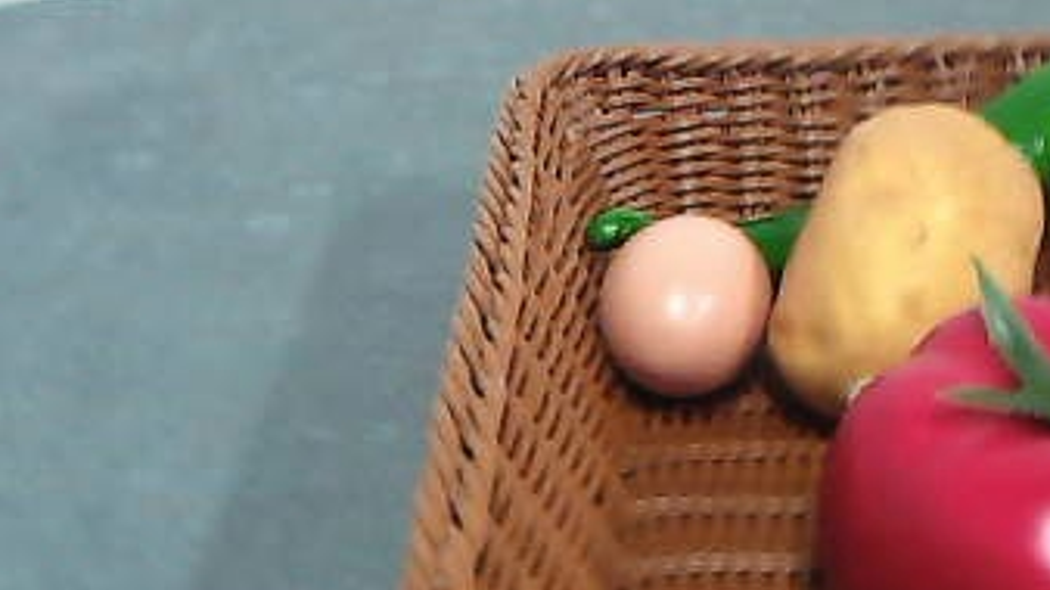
If arms enter from the left and right edges of the photo and the nearer arm always does the grasp, should the left arm take the small pale pink fruit seen at (684,305)?
no
Which of the two gets the larger horizontal pixel coordinate, the small pale pink fruit seen at (684,305) or the orange-brown rounded fruit seen at (902,249)?
the orange-brown rounded fruit
Suppose a robot drags the orange-brown rounded fruit seen at (902,249) a little to the right. Relative to the image, is that away from the centre or toward the centre?
away from the centre
